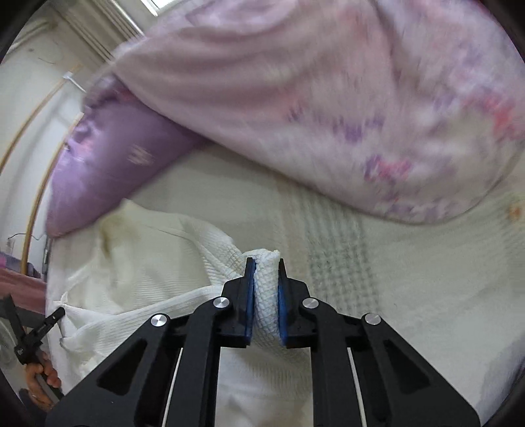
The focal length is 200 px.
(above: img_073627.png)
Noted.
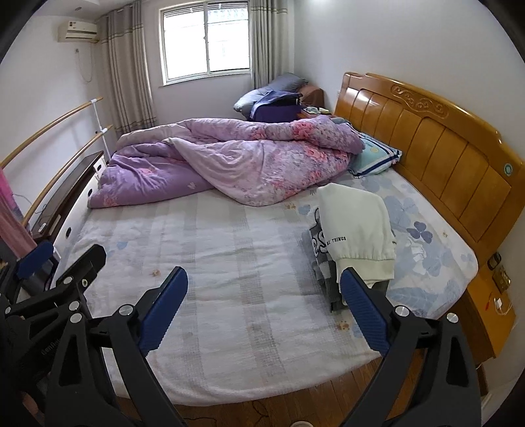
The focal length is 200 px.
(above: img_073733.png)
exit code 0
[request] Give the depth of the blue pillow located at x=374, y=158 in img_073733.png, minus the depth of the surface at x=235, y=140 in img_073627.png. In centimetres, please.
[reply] 89.1 cm.
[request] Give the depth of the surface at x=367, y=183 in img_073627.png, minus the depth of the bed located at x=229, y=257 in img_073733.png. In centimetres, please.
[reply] -55.0 cm.
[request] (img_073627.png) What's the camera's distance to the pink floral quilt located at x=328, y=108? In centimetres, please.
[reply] 16.5 cm.
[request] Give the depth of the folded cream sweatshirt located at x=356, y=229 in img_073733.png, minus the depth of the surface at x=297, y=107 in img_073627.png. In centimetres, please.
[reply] 34.6 cm.
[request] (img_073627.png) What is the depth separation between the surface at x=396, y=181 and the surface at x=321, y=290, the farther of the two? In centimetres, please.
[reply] 2.5 cm.
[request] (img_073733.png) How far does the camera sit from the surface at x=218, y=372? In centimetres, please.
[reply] 40.9 cm.
